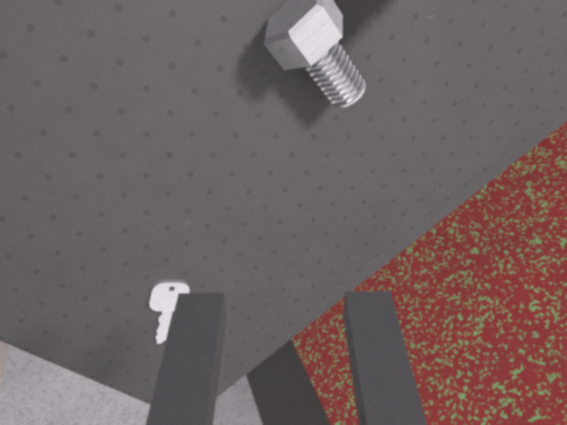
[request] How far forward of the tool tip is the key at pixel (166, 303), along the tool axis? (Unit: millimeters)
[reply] Roughly 101 mm
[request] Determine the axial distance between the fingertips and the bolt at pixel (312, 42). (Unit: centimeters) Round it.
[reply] Roughly 11 cm
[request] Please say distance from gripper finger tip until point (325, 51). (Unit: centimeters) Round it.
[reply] Roughly 12 cm
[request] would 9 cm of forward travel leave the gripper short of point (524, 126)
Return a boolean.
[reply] True
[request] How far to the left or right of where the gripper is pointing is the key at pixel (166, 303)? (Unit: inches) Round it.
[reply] Left 3 in
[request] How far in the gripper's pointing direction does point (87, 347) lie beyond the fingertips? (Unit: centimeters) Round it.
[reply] Roughly 9 cm
